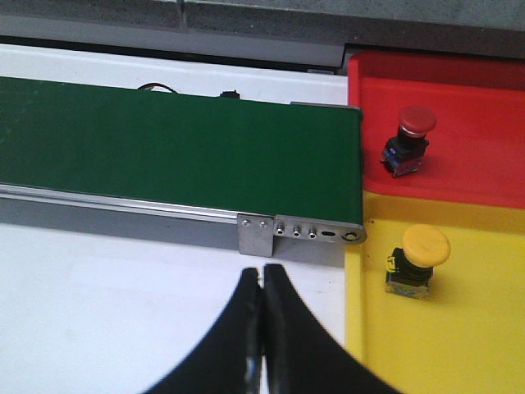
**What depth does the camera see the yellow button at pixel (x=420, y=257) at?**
about 12.7in

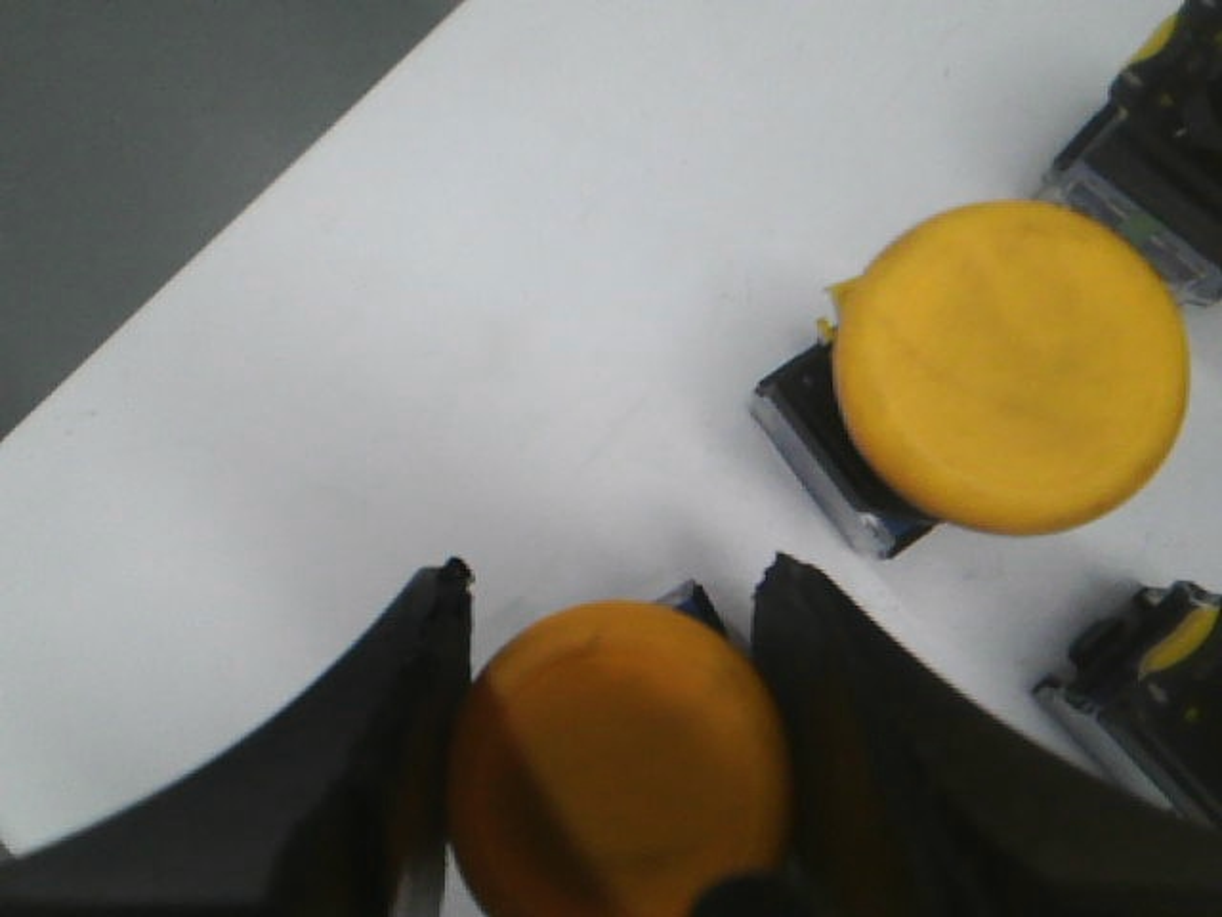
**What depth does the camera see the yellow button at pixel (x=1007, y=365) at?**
about 4.0in

